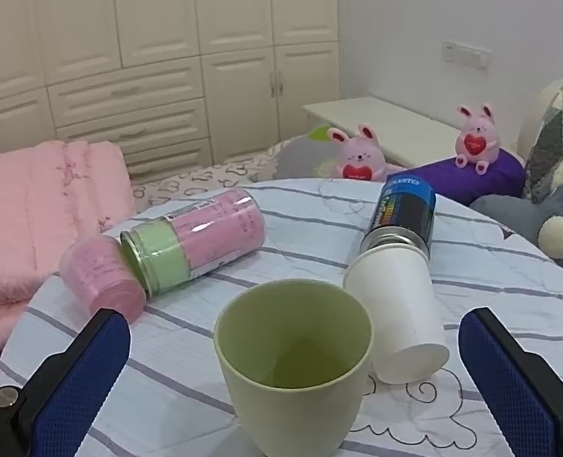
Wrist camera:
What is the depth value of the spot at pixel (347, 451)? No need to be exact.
9in
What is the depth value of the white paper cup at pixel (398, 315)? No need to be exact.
10in
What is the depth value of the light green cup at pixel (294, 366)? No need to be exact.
10in
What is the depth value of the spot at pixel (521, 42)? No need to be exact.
40in
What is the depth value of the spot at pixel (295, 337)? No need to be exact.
9in
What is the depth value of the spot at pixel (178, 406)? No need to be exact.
10in
